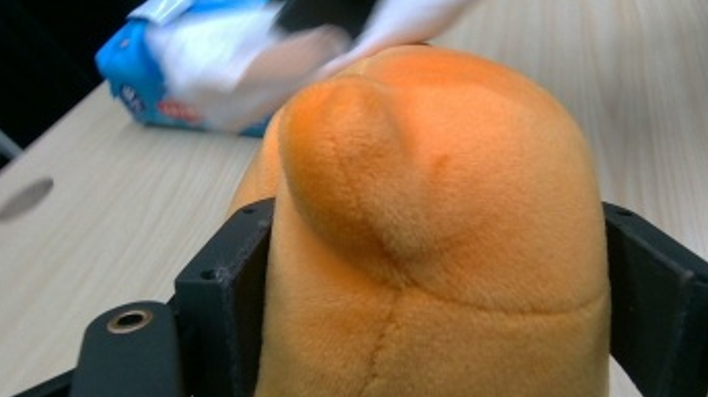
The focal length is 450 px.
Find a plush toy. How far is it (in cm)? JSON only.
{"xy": [437, 315], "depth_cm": 6.3}
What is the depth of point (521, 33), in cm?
31.5
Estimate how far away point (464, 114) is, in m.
0.069
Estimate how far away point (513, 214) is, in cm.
6.5
